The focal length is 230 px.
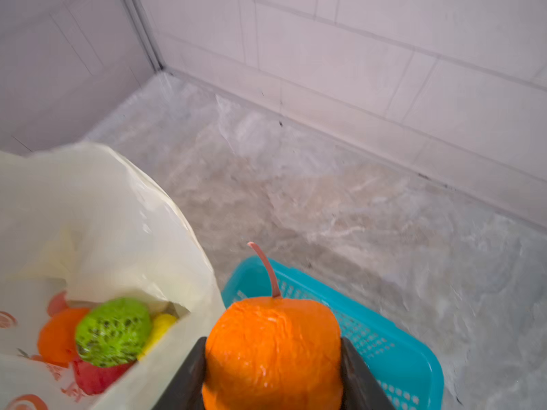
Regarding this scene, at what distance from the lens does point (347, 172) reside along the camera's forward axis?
0.48 m

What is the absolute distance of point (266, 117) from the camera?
56.8 centimetres

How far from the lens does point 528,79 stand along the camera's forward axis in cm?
30.6

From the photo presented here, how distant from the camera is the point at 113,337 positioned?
0.879 ft

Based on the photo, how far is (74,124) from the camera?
0.58m

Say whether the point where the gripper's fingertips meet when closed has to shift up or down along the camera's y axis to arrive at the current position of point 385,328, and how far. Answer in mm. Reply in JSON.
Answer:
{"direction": "down", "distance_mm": 79}

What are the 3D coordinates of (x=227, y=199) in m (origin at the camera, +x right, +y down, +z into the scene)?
(-0.090, -0.008, 0.460)

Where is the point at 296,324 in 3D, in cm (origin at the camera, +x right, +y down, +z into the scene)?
(0.8, 3.9, 7.7)

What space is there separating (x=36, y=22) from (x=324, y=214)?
69.0cm

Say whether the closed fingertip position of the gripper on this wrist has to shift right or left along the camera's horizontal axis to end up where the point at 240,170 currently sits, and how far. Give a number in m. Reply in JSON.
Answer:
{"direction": "left", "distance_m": 0.070}

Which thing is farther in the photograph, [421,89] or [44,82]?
[44,82]

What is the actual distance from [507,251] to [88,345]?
2.127 ft

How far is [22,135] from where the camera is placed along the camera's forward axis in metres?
0.54

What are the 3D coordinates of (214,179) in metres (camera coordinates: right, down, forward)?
(-0.121, -0.047, 0.486)

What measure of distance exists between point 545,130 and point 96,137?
84.7cm

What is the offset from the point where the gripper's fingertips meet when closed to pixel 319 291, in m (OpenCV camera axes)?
(0.055, 0.045, 0.183)

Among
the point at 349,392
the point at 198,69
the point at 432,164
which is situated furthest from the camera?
the point at 198,69

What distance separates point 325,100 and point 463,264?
38.0cm

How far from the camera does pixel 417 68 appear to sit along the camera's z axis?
1.174ft

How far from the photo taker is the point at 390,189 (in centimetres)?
46.0

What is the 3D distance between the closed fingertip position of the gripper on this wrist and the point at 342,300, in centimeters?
20.3

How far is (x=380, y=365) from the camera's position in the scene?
0.30 meters

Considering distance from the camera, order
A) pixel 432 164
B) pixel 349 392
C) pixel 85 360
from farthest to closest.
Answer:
1. pixel 432 164
2. pixel 85 360
3. pixel 349 392

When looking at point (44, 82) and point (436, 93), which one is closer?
point (436, 93)

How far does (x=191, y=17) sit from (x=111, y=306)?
20.22 inches

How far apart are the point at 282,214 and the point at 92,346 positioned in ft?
1.03

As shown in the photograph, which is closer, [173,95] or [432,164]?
[432,164]
